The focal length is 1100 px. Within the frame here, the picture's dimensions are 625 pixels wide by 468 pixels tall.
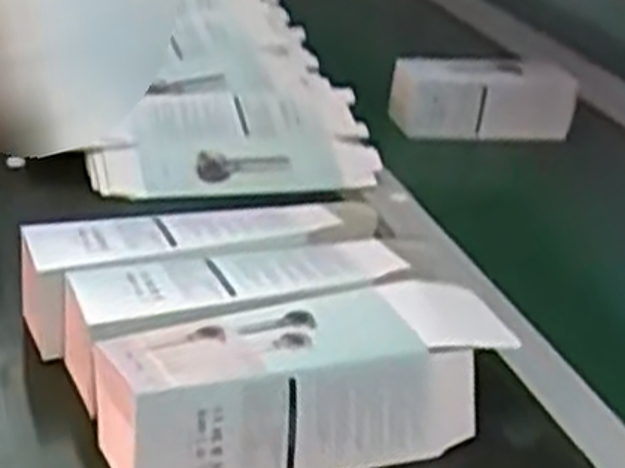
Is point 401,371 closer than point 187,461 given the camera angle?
No

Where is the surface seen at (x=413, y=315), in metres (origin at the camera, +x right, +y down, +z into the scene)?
(0.053, 0.043, 0.587)

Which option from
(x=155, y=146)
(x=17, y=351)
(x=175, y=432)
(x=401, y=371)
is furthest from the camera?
(x=155, y=146)

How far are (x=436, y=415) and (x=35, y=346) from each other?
23.2cm

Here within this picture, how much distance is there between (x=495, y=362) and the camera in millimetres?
607

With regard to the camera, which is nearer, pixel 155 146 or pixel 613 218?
pixel 155 146

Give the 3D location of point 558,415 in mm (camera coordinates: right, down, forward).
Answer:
(133, 98, 609)

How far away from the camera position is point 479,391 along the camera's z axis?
1.963 ft

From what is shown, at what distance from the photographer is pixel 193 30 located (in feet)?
3.453

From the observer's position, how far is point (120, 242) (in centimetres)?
65.0

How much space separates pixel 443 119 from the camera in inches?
42.74

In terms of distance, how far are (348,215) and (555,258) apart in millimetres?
504

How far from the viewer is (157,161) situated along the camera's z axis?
35.11 inches

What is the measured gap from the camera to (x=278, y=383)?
0.533m

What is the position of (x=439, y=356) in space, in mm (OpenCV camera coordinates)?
(66, 64, 580)

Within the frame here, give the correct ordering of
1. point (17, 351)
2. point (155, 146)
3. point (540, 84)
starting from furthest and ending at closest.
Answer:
1. point (540, 84)
2. point (155, 146)
3. point (17, 351)

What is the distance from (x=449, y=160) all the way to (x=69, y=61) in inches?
15.28

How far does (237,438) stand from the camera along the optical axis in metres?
0.525

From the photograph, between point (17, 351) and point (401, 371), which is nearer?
point (401, 371)

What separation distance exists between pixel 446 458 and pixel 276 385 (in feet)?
0.358

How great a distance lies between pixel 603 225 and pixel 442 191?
172mm

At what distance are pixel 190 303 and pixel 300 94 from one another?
0.446m

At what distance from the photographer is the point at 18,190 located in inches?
36.16
